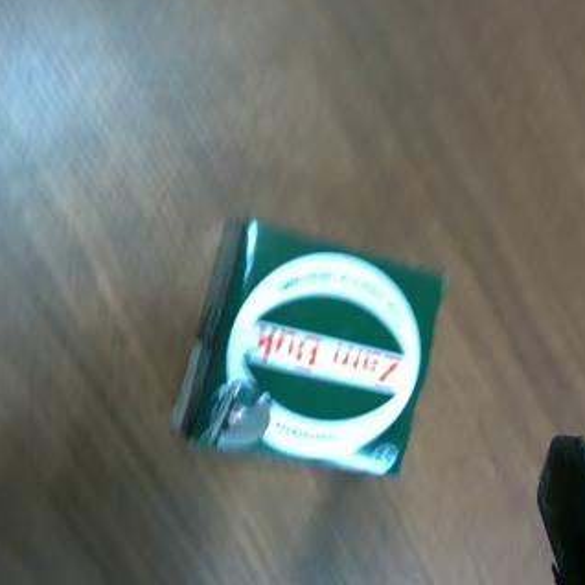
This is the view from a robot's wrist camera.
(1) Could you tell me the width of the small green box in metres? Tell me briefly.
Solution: I'd say 0.066 m.
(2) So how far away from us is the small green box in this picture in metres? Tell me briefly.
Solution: Approximately 0.168 m.
